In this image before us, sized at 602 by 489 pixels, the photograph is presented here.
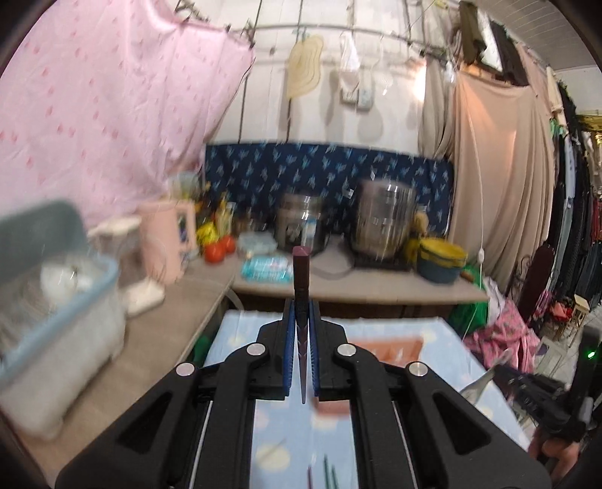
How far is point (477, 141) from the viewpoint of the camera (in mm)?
932

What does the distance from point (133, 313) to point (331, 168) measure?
1100mm

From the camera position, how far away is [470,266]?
1.183 meters

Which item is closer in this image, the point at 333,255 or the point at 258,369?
the point at 258,369

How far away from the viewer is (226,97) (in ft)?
3.506

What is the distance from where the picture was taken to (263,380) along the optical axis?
65 millimetres

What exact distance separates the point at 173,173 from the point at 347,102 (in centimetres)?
104.5

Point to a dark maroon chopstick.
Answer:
[301, 274]

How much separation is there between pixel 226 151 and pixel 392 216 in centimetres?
93.6

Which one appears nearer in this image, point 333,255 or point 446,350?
point 446,350

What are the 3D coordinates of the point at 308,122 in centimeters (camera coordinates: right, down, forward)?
(3.9, -70.8, 121.2)

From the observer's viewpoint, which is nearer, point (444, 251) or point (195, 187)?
point (444, 251)

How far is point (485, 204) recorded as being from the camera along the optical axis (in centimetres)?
102.4

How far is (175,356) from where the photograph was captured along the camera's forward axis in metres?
0.380

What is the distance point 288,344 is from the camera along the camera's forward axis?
8.4 centimetres

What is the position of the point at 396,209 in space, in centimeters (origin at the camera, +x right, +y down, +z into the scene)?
(38.5, -14.2, 87.9)

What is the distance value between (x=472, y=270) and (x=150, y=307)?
157.4 centimetres

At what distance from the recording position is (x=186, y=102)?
0.828 metres
